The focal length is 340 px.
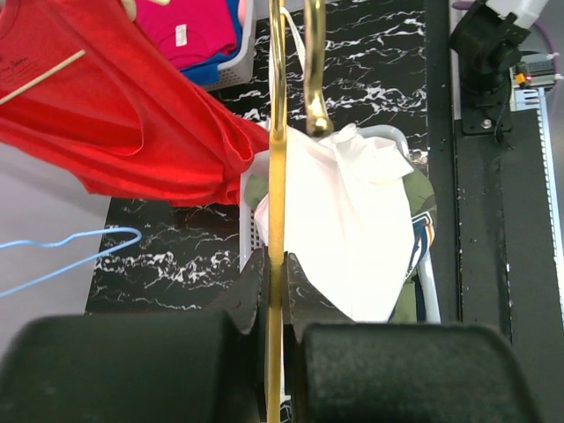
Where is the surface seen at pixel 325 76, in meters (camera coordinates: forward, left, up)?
(0.696, -0.086, 0.282)

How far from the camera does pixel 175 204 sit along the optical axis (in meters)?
0.718

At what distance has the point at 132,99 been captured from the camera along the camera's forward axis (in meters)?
0.420

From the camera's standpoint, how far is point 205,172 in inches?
23.36

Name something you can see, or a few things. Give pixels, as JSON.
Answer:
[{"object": "hanger", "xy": [278, 175]}]

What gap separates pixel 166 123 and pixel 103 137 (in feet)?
0.420

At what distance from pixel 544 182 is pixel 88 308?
886mm

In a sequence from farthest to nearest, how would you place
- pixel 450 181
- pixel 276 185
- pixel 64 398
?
pixel 450 181
pixel 276 185
pixel 64 398

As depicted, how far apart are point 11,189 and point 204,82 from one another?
404mm

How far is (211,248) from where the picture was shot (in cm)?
67.8

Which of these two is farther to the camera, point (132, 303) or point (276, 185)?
point (132, 303)

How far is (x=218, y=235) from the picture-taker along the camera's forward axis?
2.230 feet

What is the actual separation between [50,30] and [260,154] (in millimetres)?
313

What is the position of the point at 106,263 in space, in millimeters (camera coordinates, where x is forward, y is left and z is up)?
(767, 398, -111)

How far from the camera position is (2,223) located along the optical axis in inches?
23.59

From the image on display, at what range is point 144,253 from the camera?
73.5cm

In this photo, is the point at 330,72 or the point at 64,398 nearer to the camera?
the point at 64,398

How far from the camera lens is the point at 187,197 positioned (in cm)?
64.0
